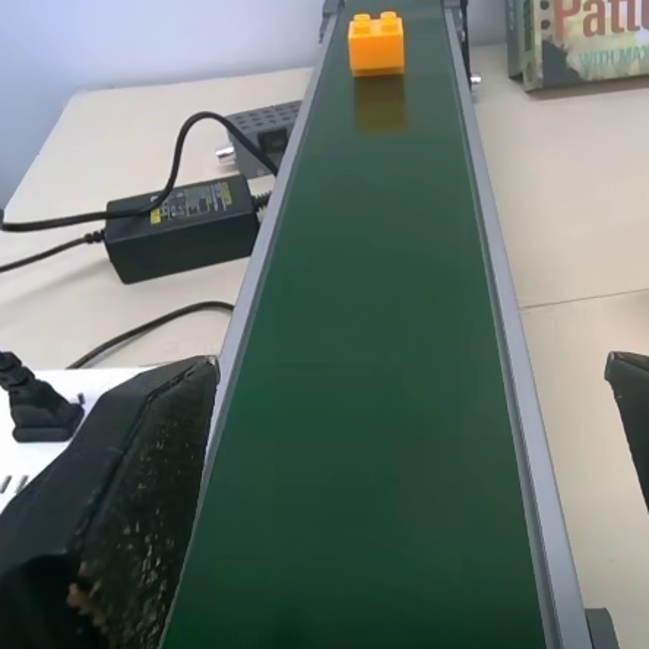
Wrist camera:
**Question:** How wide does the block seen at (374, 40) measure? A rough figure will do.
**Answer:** That'd be about 33 mm.

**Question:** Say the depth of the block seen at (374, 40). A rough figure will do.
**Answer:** 353 mm, roughly.

